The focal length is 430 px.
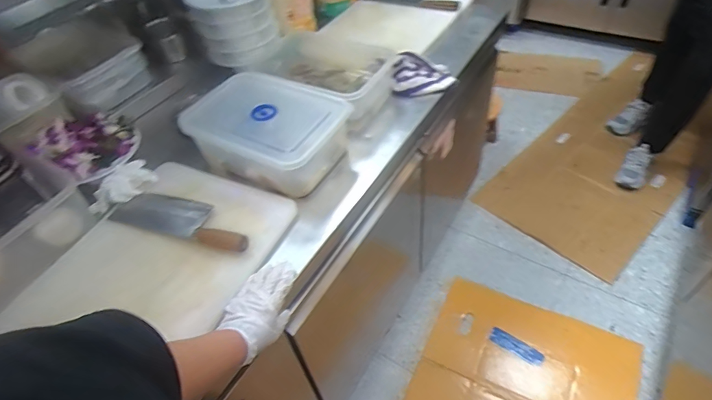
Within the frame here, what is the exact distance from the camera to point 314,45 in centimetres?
108.2

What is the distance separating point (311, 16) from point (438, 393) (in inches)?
45.24

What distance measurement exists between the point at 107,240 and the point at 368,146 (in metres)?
0.54

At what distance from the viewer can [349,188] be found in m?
0.85

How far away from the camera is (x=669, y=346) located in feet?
4.16

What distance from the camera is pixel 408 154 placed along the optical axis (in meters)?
0.96

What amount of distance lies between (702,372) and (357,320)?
2.996 ft

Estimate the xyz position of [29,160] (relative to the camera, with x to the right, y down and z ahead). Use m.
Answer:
(-0.608, -0.073, 0.800)

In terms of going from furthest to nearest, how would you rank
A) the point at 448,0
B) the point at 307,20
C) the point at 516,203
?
the point at 516,203 > the point at 448,0 > the point at 307,20

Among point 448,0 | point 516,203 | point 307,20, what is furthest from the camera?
point 516,203

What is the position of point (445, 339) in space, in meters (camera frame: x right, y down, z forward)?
(0.295, 0.461, 1.418)

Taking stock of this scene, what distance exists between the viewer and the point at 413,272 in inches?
51.66

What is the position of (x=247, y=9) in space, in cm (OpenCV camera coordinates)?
(-25.5, -44.7, 100.9)

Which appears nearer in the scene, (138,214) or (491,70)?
(138,214)

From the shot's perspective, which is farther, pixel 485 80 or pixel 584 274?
pixel 584 274

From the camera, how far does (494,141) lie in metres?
1.98

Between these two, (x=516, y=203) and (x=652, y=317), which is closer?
(x=652, y=317)

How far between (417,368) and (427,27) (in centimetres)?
103.6

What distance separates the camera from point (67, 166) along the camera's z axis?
82.9cm

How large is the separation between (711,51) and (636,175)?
1.597 ft

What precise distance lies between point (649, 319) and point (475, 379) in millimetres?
612

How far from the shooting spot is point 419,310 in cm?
148.9

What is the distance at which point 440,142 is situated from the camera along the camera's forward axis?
3.669 ft
